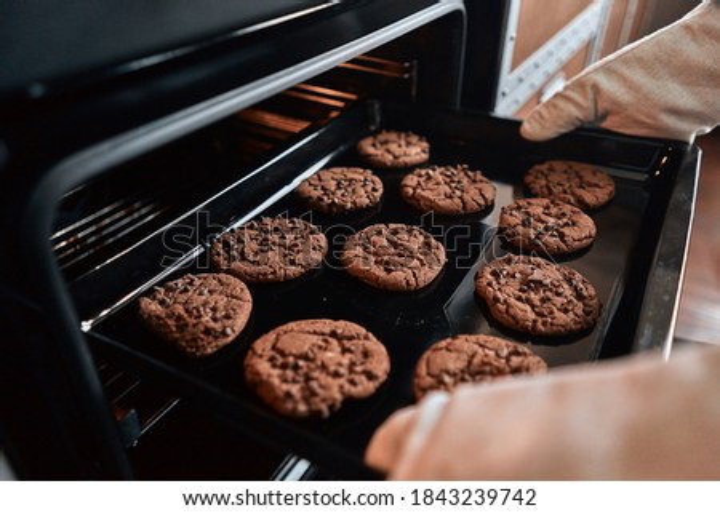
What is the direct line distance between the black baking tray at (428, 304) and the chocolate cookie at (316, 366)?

10.2 cm

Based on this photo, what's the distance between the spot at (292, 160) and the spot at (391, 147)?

8.6 cm

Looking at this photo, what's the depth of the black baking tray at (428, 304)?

56.6 cm

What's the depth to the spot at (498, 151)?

71.6 cm

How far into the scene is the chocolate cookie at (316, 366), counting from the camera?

49.9 cm

